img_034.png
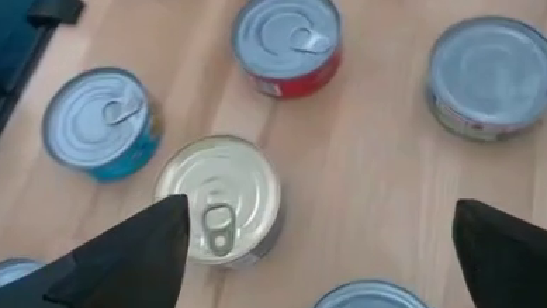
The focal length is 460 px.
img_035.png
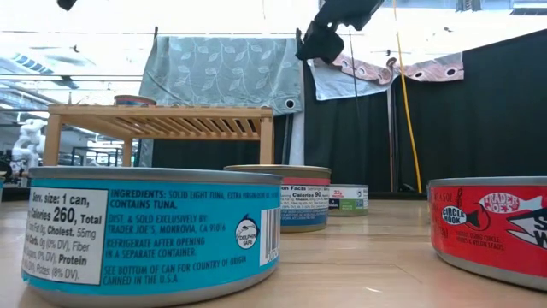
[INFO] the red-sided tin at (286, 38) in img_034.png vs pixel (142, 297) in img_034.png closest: pixel (142, 297) in img_034.png
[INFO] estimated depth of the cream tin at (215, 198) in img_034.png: 0.292 meters
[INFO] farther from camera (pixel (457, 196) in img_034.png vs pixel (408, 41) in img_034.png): pixel (408, 41) in img_034.png
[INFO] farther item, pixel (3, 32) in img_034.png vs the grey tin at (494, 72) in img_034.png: pixel (3, 32) in img_034.png
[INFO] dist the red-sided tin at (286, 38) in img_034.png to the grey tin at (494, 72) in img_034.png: 0.148 meters
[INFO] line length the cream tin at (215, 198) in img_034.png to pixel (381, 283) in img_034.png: 0.113 meters
